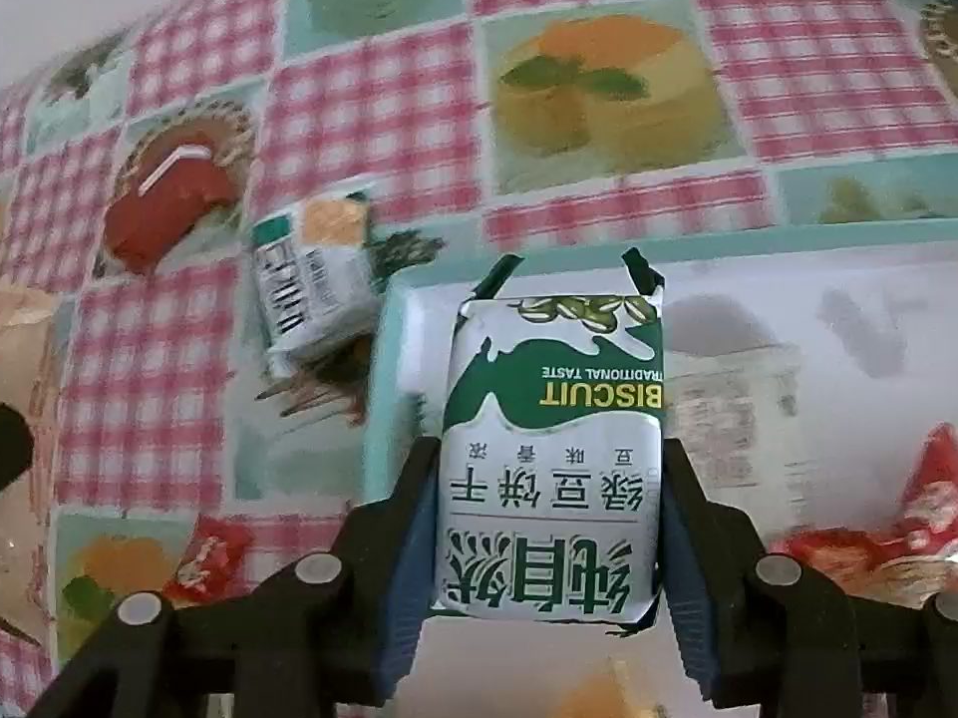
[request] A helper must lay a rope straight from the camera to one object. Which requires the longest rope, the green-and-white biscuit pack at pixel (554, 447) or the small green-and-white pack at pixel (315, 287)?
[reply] the small green-and-white pack
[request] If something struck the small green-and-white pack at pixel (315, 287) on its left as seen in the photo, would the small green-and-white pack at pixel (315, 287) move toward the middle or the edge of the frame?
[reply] the middle
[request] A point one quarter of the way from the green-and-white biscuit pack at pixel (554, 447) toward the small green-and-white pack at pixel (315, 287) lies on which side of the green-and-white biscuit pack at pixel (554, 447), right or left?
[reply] left
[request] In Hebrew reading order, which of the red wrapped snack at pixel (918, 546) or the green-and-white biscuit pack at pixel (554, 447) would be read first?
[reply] the red wrapped snack
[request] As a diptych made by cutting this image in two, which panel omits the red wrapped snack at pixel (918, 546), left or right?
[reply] left
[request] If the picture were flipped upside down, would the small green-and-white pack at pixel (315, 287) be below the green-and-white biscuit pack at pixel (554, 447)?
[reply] yes
